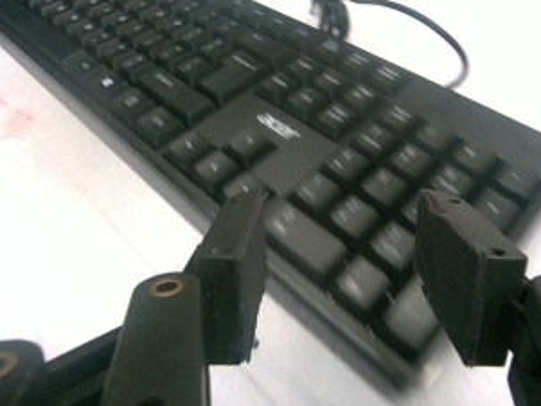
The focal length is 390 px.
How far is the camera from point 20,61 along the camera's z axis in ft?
0.90

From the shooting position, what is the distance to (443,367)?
12.6 centimetres

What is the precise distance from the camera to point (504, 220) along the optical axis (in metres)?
0.14

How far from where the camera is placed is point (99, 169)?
0.663 ft

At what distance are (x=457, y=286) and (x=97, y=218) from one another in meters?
0.16

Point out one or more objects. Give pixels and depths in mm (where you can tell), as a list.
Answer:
- keyboard (286, 99): 190 mm
- cable (432, 27)

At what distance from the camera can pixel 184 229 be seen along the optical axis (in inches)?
6.87

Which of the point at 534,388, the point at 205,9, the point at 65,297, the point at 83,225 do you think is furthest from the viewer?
the point at 205,9

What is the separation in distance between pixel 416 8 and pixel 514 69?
0.303ft

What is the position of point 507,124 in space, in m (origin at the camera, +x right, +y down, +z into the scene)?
(0.110, -0.036, 0.170)

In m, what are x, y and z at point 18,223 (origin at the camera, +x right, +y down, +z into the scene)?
(-0.112, 0.009, 0.186)

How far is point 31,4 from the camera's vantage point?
281mm

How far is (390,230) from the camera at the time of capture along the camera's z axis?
5.60 inches

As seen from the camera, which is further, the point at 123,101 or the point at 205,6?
the point at 205,6

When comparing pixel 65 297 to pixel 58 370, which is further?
pixel 65 297

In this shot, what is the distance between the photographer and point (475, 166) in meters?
0.15

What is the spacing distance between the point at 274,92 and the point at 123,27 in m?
0.12

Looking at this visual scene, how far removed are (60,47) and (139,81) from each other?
0.233 ft
